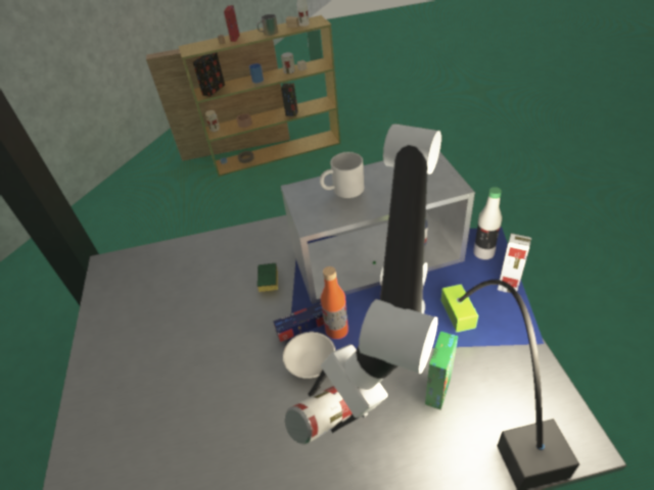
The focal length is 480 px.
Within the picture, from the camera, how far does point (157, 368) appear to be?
1.26 metres

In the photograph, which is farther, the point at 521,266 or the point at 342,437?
the point at 521,266

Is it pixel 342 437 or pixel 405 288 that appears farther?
pixel 342 437

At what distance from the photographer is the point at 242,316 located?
1.35 m

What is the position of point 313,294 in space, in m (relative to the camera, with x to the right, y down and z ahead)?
(-0.038, 0.137, 1.333)

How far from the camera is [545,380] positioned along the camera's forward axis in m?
1.13

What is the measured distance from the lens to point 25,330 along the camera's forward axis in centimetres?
247.9

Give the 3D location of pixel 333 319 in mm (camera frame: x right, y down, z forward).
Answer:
(17, 185, 1208)

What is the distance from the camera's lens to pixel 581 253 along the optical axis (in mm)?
2503

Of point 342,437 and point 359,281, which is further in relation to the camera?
point 359,281

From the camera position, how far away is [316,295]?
4.466ft

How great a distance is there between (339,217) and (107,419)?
74.6 cm

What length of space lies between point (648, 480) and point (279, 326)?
147.7 centimetres

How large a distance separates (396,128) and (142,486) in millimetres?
931

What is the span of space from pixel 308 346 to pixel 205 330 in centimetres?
29.8

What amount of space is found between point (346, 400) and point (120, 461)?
631mm

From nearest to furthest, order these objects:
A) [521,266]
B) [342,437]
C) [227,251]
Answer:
[342,437] < [521,266] < [227,251]

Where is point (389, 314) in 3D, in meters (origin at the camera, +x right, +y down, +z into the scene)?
(0.092, 0.102, 0.704)

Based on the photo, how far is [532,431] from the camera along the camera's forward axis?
3.197 ft

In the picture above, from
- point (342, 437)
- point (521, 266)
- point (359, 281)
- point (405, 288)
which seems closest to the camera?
point (405, 288)

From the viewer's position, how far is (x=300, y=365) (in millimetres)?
1215

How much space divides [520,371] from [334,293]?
1.581 feet

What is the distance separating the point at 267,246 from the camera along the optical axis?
1.55 meters
